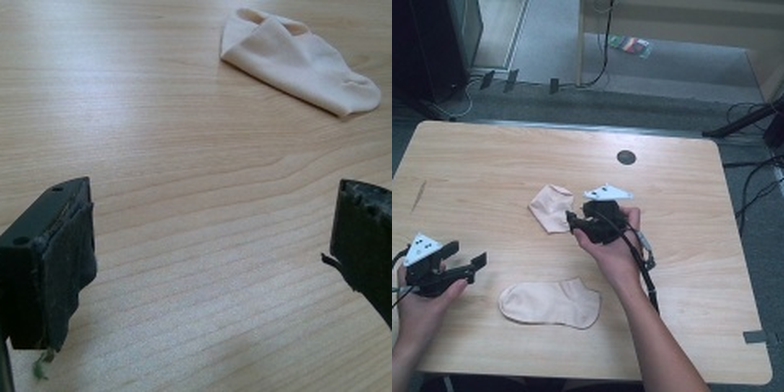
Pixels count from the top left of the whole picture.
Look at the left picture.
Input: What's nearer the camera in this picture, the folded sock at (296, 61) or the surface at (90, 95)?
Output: the surface at (90, 95)
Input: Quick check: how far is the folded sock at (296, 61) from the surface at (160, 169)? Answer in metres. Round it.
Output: about 0.13 m
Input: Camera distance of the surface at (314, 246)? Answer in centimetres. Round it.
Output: about 15 cm
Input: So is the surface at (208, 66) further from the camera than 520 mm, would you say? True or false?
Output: false
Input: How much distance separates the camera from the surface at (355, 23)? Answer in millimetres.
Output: about 357 mm
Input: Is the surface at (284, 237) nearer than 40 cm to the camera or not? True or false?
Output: true
